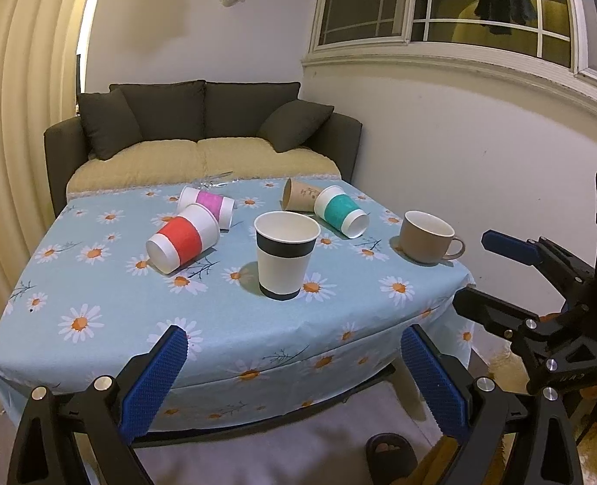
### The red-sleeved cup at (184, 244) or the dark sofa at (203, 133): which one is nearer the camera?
red-sleeved cup

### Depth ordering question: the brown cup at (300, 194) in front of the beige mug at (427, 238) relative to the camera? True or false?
false

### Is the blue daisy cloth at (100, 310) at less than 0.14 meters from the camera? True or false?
false

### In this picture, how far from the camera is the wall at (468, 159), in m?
0.686

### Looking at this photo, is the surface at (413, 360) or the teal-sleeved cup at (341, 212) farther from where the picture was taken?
teal-sleeved cup at (341, 212)

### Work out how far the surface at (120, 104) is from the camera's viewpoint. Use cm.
92.5

